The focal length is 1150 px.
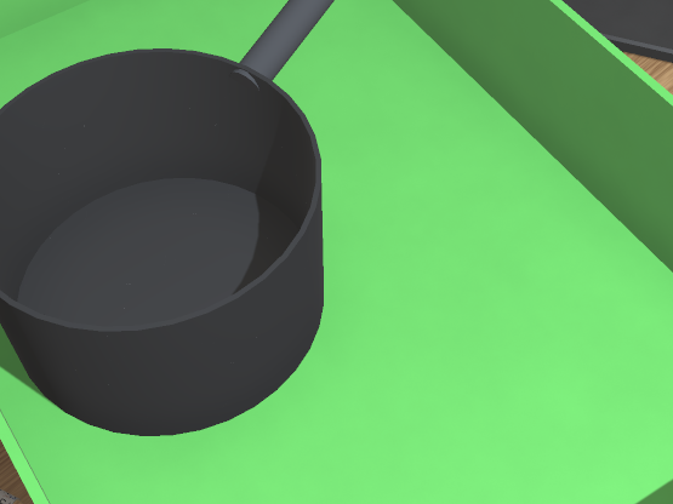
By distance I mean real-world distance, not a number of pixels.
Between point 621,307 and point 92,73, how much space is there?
1.139 ft

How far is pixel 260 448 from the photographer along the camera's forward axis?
2.136ft

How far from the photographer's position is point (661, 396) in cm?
66.4

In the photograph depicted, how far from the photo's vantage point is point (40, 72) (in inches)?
33.05

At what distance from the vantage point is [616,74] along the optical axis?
671 millimetres

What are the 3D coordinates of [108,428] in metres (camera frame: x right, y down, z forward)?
(-0.131, 0.101, 0.657)

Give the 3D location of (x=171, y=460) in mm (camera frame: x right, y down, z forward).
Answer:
(-93, 118, 648)

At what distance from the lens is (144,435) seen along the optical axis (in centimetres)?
65.7

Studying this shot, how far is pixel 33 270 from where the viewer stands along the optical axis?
726mm

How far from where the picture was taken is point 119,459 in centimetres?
64.9

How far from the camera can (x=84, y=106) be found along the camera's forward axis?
2.296ft

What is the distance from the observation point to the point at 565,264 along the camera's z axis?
72.2 centimetres

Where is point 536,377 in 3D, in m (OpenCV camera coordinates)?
(0.116, 0.073, 0.674)
